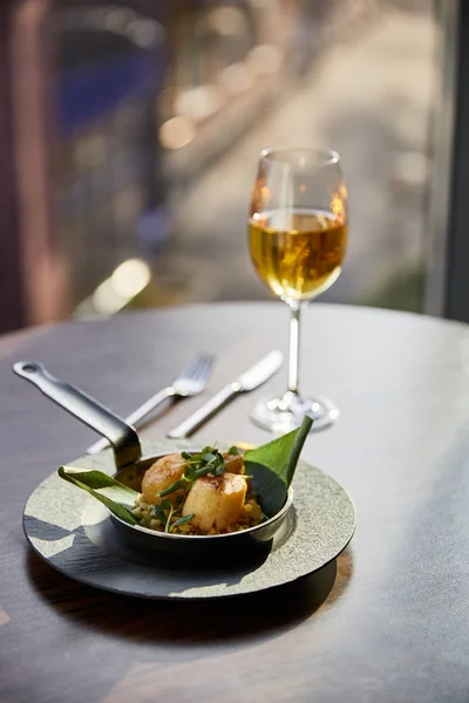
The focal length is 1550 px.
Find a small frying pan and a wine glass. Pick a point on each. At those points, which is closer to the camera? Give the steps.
Small frying pan: at (135, 476), depth ≈ 107.0 cm
Wine glass: at (298, 258), depth ≈ 125.3 cm
Compare the depths: 107.0 < 125.3
Answer: small frying pan
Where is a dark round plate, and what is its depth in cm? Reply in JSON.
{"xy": [155, 578], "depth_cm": 97.7}
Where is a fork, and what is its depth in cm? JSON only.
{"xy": [176, 389], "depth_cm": 129.0}
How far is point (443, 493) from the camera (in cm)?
111.8
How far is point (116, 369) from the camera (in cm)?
135.3
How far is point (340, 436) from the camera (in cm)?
121.2
